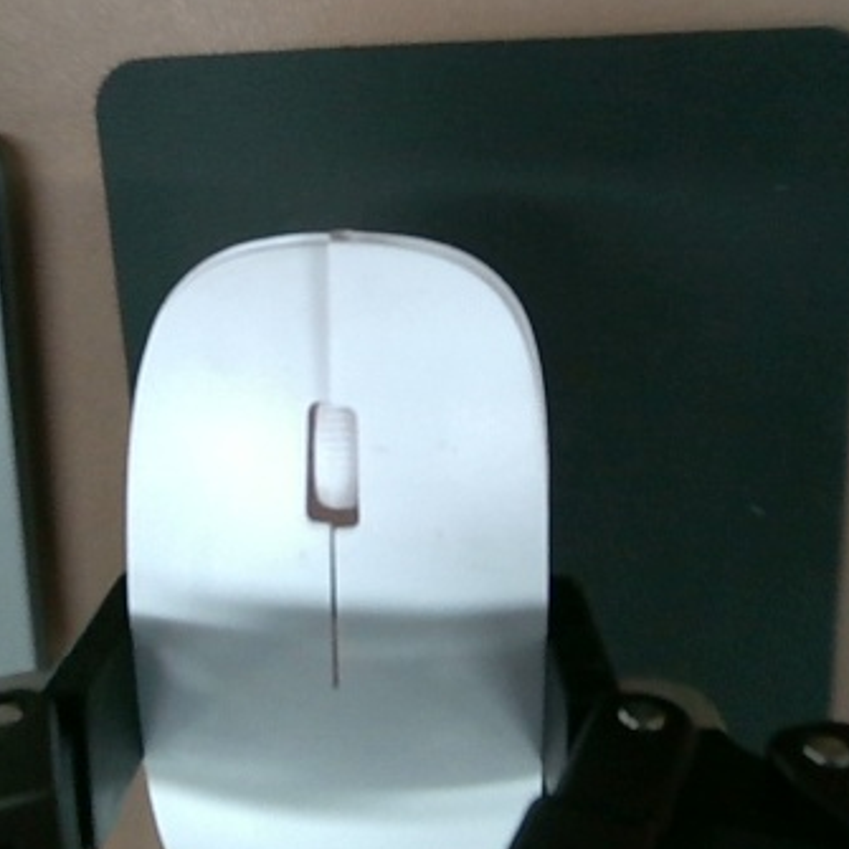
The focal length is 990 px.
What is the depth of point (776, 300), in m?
0.211
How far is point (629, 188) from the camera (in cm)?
20.7
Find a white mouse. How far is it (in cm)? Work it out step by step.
Position in the image: (335, 538)
Edge pixels: (127, 556), (546, 556)
Size in the image = 546 − 127 = 419 px
Physical size ≈ 5.4 cm
Distance from the camera = focal length × physical size / size in the image = 990 × 5.4 / 419 = 12.8 cm
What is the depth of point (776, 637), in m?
0.230
